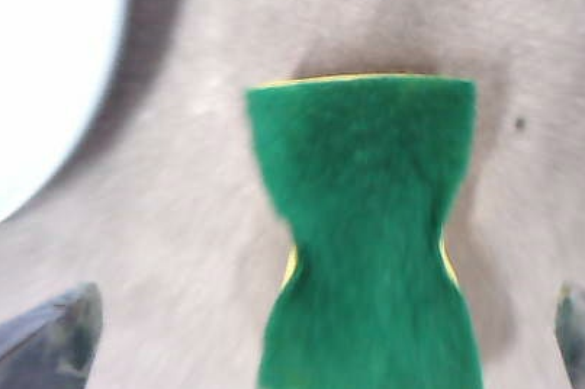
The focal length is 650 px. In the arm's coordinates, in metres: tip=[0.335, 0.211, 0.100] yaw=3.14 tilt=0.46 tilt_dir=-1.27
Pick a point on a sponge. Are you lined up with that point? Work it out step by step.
Sponge: pixel (367, 241)
Where the gripper would land: (360, 274)
Offset right in the image ~ 0.002 m
Offset up in the image ~ 0.009 m
Image right, in the arm's axes = (cos(yaw), sin(yaw)) = (cos(3.14), sin(3.14)) = (-1.000, 0.002)
Image up, in the arm's axes = (-sin(yaw), cos(yaw)) = (-0.002, -1.000)
Move = offset right * image right + offset up * image up = 0.002 * (-1.000, 0.002) + 0.009 * (-0.002, -1.000) = (-0.002, -0.009) m
Target = tip + move = (0.335, 0.211) + (-0.002, -0.009) = (0.333, 0.202) m
Length of the move = sqrt((-0.002)**2 + (-0.009)**2) = 0.009 m
Lined up (within 0.02 m)? 0.009 < 0.02, so yes
